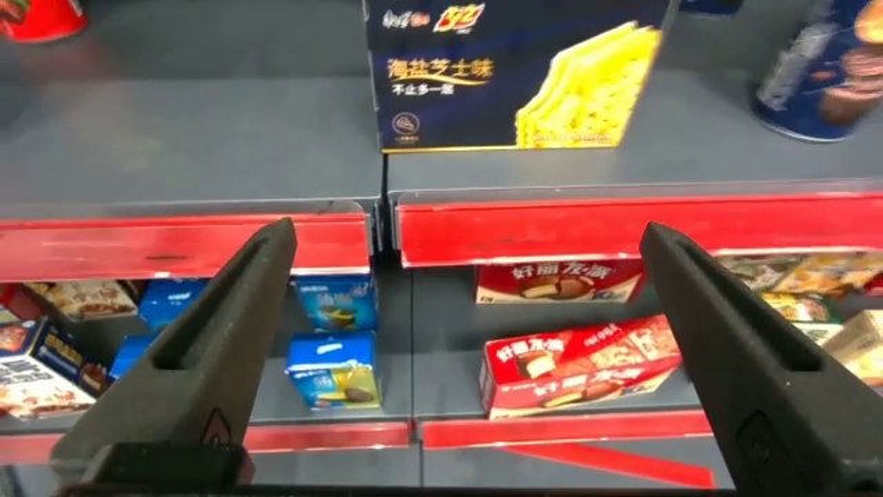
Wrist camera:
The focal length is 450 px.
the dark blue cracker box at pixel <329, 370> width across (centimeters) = 9.1
